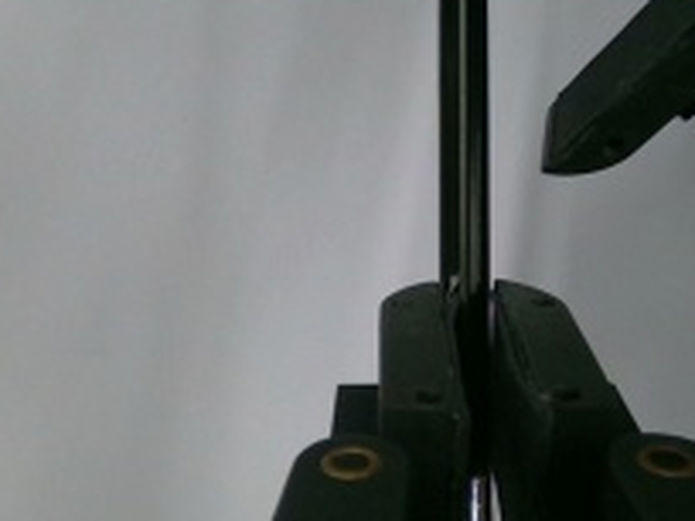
Depth check: is the point at (56, 42) in front of the point at (672, 379) from the camera's point of view? Answer yes or no.
Answer:
No.
What depth would a depth sensor at the camera report for the point at (587, 209)?
Answer:
Close to 225 mm.
camera-to-point at (144, 15) minus camera-to-point at (298, 396)?
Answer:
Approximately 38 mm.
